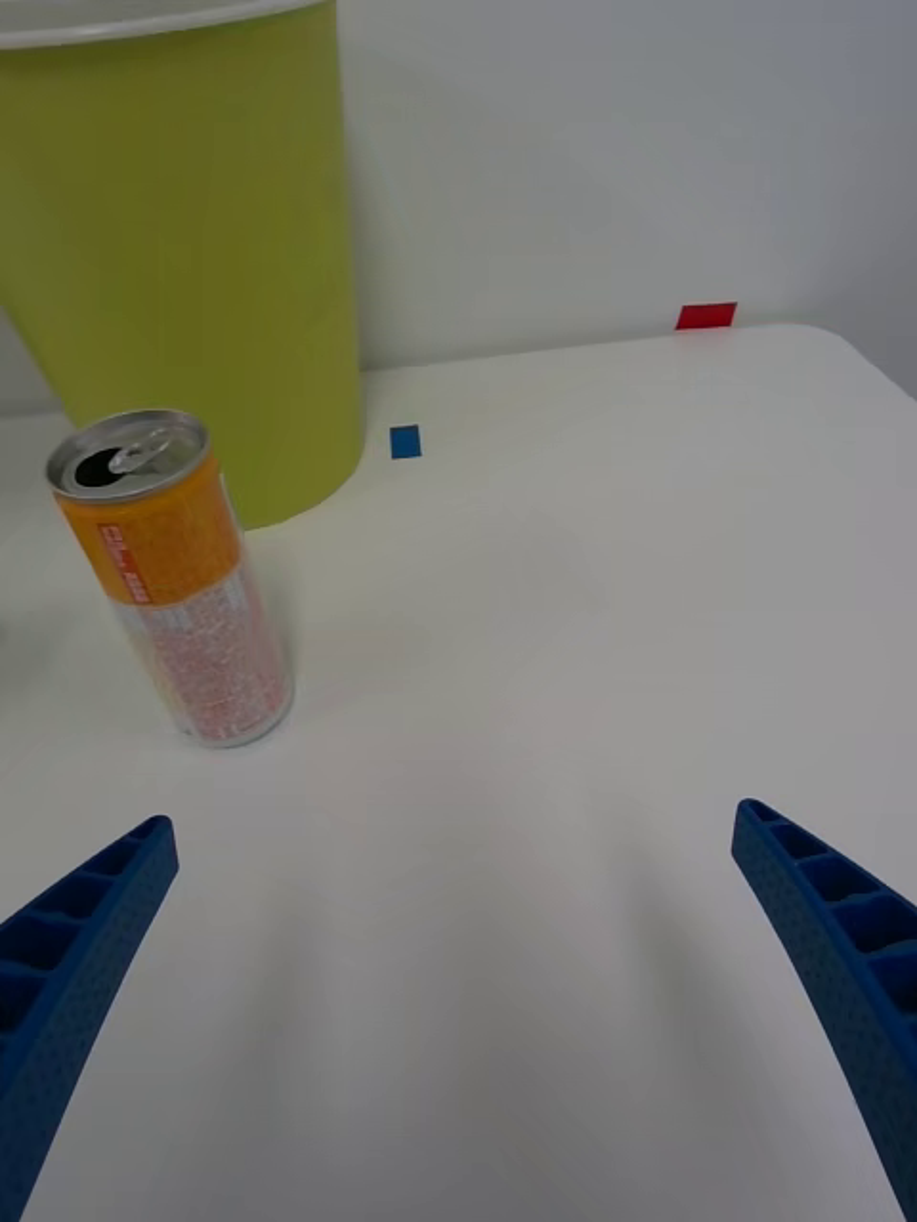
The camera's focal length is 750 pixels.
Question: I need the length of the orange-and-white can. Give it in mm. Digits only.
Answer: 137

Question: Do you know how wide the orange-and-white can is? Give it in mm. Digits only.
Answer: 46

